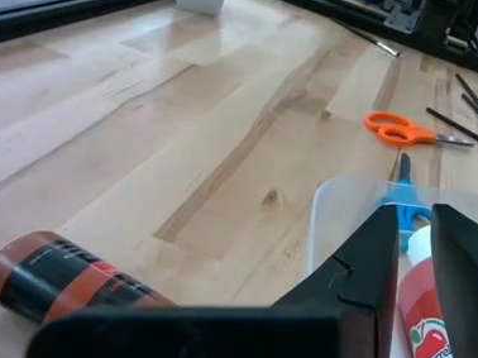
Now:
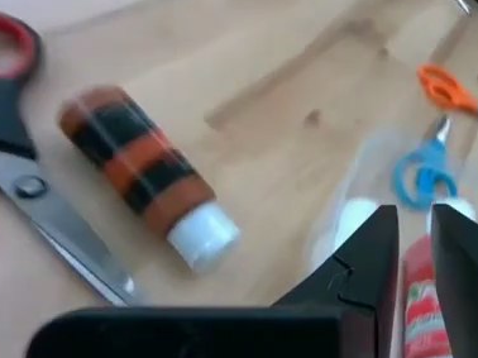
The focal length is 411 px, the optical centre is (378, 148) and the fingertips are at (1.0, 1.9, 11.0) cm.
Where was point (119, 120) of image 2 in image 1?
[53, 265]
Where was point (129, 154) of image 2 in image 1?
[69, 295]
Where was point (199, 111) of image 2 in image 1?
[147, 230]
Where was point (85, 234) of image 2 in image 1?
out of view
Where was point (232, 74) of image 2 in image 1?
[174, 182]
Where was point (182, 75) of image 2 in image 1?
[122, 200]
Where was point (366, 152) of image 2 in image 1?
[321, 200]
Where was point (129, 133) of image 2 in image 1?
[67, 274]
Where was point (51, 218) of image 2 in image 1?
out of view
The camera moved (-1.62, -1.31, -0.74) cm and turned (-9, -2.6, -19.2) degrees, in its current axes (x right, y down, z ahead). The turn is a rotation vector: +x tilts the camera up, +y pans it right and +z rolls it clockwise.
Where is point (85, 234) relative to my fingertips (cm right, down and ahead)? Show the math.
Same point in image 1: out of view, so can't triangulate
Depth ≈ 17.9 cm
Right of the camera ≈ -13.0 cm
Down from the camera ≈ 3.8 cm
Offset = (right, down, depth) − fingertips = (-13.0, 3.8, 17.9) − (1.0, 1.9, 11.0) = (-14.0, 1.9, 6.9) cm
Would the fingertips close on that exact spot? no
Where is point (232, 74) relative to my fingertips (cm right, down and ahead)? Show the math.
Same point in image 1: (174, 182)
Lens distortion: small
With the camera's turn undone = (174, 182) rotated by (9, 2.6, 19.2) degrees = (205, 53)
Disparity in x = 205 − 232 = -27 px
Pixels from centre = 205 − 378 = -173 px
Depth = (focal length × move right − pixels from centre × move ahead) / disparity = (411 × (-1.62) − (-173) × (-0.74)) / (-27) = (-665.82 − 128.02) / (-27) = -793.84 / (-27) = 29.4 cm
Right of the camera ≈ -10.6 cm
Down from the camera ≈ -5.3 cm
Offset = (right, down, depth) − fingertips = (-10.6, -5.3, 29.4) − (1.0, 1.9, 11.0) = (-11.6, -7.2, 18.4) cm
Would the fingertips close on that exact spot? no
